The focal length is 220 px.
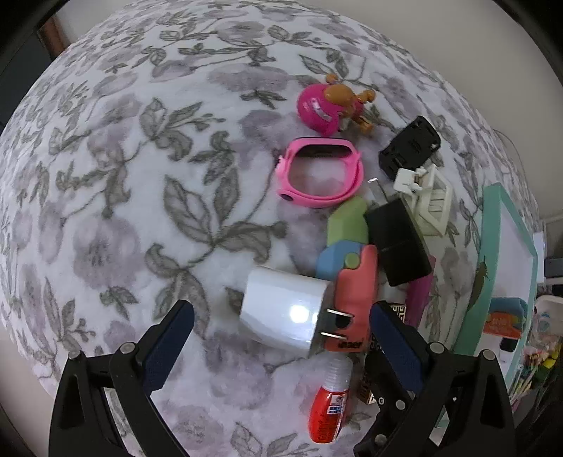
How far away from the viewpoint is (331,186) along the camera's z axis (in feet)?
0.496

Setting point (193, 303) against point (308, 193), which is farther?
point (308, 193)

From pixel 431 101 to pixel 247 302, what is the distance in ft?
1.064

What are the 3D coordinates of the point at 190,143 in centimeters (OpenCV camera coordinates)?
(-6.7, -7.4, 14.0)

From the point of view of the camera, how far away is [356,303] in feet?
0.403

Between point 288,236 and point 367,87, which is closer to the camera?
point 288,236

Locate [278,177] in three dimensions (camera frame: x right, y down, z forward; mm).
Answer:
(-1, -42, 138)

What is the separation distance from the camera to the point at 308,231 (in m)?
0.144

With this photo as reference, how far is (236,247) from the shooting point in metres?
0.136

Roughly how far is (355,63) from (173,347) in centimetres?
30.9

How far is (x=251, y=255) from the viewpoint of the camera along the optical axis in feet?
0.448

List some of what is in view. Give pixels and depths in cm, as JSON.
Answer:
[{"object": "floral cloth", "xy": [141, 211], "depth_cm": 12.9}, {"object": "white plug adapter", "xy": [284, 310], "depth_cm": 10.3}, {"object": "black charger", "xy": [398, 243], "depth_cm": 11.4}, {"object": "pink wristband", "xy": [320, 173], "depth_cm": 15.1}, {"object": "coral eraser-like block", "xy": [356, 298], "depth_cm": 12.3}, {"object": "small red bottle", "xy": [329, 411], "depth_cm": 11.2}]

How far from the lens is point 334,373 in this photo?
12.1cm

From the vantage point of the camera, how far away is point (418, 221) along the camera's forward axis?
135mm

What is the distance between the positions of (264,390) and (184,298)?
8.4 centimetres

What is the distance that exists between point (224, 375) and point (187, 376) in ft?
0.089

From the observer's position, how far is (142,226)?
0.128 metres

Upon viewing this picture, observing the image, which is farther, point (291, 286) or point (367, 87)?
point (367, 87)
